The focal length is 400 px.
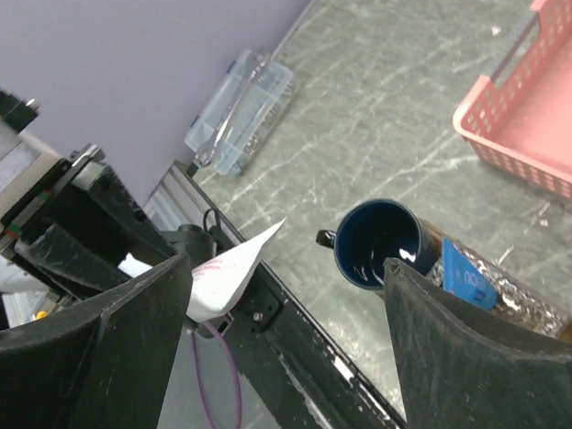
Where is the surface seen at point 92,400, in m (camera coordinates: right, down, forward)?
(-0.039, 0.038, 0.082)

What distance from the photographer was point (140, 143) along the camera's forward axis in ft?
2.375

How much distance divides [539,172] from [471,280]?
0.145 m

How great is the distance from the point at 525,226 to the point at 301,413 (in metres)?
0.338

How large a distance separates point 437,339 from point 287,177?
1.768 feet

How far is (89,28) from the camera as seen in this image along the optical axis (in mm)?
580

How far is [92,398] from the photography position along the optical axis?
0.082 m

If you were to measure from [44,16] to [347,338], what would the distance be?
583 millimetres

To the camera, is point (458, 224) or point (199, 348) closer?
point (458, 224)

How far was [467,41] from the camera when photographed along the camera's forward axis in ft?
1.675

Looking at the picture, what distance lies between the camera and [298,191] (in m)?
0.598

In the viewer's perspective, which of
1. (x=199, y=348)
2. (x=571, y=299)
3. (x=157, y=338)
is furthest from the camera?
(x=199, y=348)

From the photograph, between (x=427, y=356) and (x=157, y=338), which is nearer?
(x=427, y=356)

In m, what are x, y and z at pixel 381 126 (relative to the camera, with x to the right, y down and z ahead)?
(0.133, -0.123, 0.549)

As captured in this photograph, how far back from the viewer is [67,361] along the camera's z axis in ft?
0.240

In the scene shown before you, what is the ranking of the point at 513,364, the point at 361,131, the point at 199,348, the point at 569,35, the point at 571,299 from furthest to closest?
the point at 199,348 → the point at 361,131 → the point at 569,35 → the point at 571,299 → the point at 513,364

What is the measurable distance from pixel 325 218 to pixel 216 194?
0.232 m

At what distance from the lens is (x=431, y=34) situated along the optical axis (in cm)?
54.6

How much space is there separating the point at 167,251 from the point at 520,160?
314 millimetres

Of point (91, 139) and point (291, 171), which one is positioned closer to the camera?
point (291, 171)

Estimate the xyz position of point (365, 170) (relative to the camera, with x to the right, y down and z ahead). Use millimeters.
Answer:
(110, -60, 543)

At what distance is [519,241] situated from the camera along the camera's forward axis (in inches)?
16.10

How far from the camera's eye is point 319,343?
505mm
